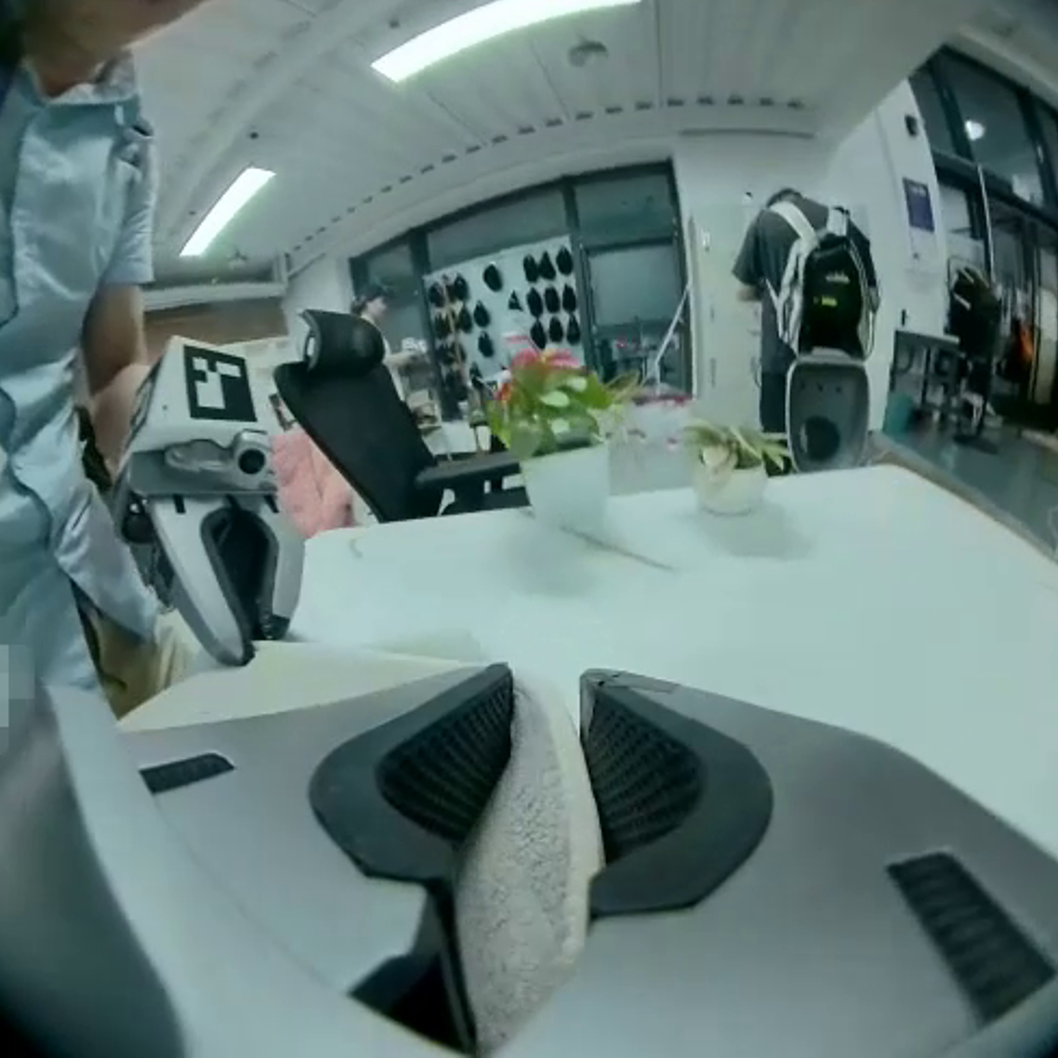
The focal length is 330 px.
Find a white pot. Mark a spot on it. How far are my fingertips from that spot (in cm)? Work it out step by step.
Where the fingertips would meet: pixel (527, 664), depth ≈ 10.7 cm
White pot: pixel (567, 487), depth ≈ 25.0 cm
Forward = object depth - fingertip depth = 25.0 - 10.7 = 14.3 cm
Right of the fingertips ≈ 2.2 cm
Down from the fingertips ≈ -7.0 cm
Straight-line distance = √(forward² + right² + down²) = √(14.3² + 2.2² + (-7.0)²) = 16.1 cm
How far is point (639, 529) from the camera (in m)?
0.256
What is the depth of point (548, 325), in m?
2.876
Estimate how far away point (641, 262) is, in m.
2.407
